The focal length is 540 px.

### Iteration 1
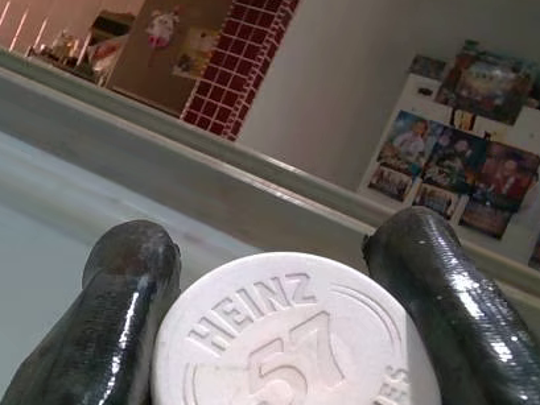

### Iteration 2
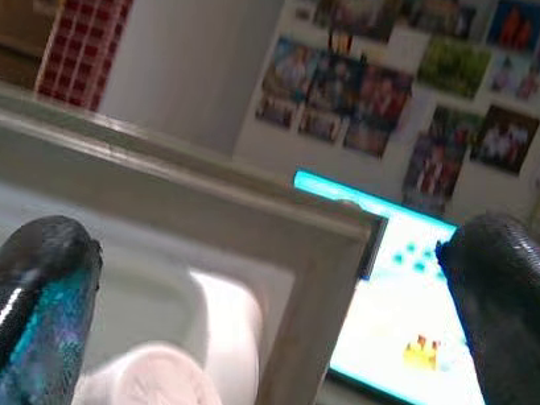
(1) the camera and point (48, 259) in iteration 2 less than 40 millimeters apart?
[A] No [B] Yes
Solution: [A]
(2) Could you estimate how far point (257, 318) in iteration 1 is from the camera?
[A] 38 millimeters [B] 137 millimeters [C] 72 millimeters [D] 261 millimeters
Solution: [C]
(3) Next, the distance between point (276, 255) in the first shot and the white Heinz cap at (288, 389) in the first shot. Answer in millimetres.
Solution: 19 millimeters
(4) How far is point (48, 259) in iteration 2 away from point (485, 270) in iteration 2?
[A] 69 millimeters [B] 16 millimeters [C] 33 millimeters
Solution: [A]
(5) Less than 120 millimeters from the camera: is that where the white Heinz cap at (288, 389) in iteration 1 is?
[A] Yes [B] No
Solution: [A]
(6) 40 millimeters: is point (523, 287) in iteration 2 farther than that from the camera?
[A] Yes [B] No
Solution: [A]
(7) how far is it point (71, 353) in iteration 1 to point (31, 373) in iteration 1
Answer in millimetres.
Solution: 5 millimeters
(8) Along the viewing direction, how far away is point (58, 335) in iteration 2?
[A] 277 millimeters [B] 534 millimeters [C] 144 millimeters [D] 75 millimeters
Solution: [D]
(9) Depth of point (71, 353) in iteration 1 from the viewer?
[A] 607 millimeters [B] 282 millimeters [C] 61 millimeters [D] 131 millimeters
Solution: [C]
